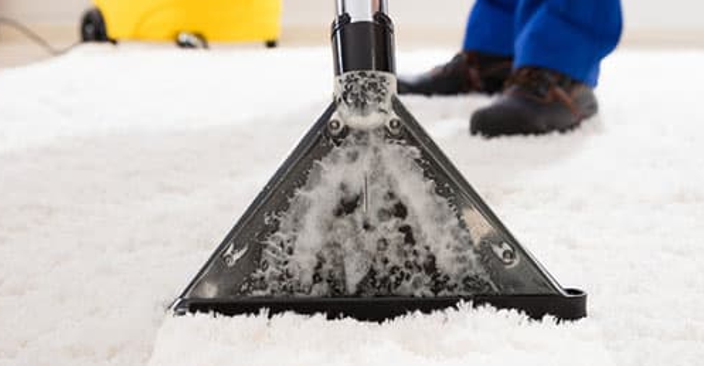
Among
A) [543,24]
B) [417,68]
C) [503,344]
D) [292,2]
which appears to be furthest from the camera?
[292,2]

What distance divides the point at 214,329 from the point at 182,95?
3.34 ft

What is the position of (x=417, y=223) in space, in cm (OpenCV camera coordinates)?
(4, 2, 51)

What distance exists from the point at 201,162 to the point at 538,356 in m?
0.56

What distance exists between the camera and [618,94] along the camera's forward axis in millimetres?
1430

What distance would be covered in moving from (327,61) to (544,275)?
1.49m

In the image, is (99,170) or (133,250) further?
(99,170)

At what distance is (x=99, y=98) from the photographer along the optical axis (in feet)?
4.73

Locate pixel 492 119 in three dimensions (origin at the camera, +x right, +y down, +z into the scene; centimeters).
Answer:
(16, -7, 106)

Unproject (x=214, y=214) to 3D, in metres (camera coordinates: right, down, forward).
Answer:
(-0.11, 0.03, 0.75)

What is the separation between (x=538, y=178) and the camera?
85cm

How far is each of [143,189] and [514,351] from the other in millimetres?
467

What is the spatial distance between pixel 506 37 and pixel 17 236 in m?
0.86

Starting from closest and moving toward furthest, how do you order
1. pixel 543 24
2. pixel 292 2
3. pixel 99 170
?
1. pixel 99 170
2. pixel 543 24
3. pixel 292 2

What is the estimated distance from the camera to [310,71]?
1.80 meters

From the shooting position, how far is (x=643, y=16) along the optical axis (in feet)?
8.21

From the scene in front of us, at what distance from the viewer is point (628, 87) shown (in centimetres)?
151

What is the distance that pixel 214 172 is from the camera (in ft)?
3.00

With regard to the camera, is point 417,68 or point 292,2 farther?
point 292,2

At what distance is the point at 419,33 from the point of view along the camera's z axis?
8.56 ft

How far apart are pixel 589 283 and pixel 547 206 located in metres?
0.19

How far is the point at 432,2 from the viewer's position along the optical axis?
261 centimetres

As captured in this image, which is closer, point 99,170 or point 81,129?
point 99,170
